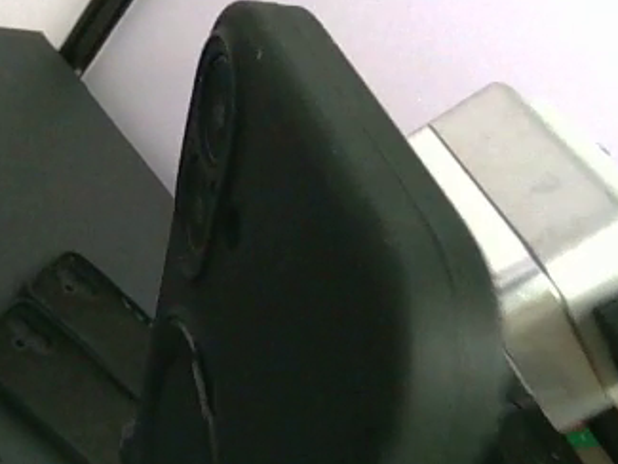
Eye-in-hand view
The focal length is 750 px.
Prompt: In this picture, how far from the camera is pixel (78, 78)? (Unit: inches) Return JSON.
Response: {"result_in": 30.6}

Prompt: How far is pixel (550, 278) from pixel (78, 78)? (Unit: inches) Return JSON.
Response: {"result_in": 29.5}

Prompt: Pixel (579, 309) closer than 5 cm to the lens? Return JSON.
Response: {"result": false}

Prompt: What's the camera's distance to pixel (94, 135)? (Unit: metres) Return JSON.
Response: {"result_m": 0.722}

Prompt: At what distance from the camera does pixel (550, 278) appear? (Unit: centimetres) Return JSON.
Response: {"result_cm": 10.2}

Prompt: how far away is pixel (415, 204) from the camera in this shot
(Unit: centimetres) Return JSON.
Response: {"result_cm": 7.5}

